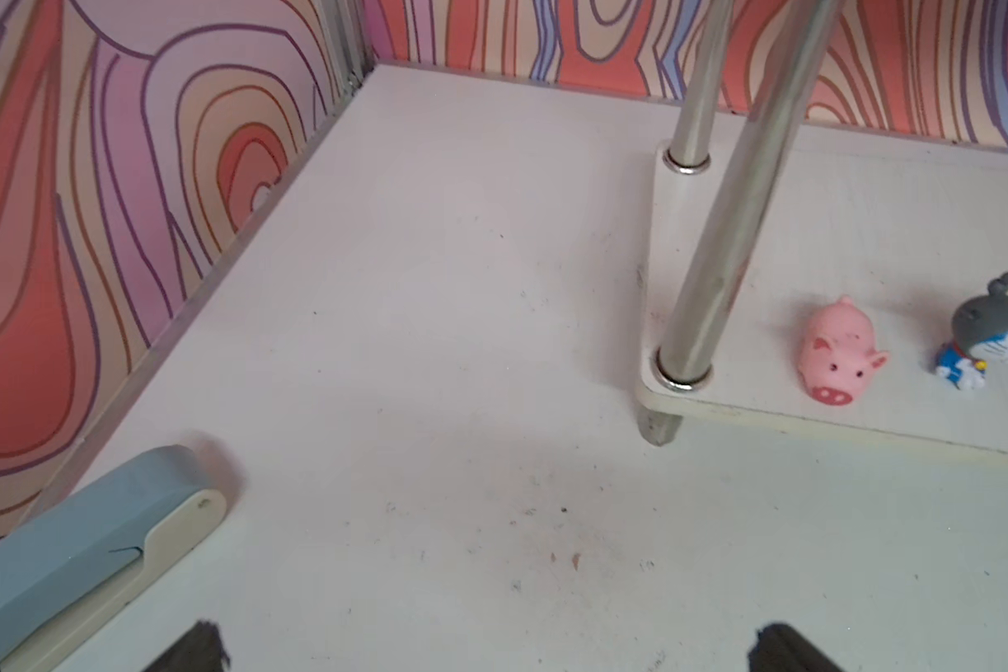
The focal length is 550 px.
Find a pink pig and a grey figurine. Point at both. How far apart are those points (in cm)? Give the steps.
Pink pig: pixel (837, 363), depth ≈ 26.0 cm
Grey figurine: pixel (991, 325), depth ≈ 24.7 cm
Offset across the image ≈ 6.3 cm
Depth offset = 26.0 − 24.7 = 1.3 cm
Straight-line distance = √(offset across the image² + depth offset²) = √(6.3² + 1.3²) = 6.4 cm
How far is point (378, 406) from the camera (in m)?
0.360
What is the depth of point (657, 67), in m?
0.540
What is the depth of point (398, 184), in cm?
47.8
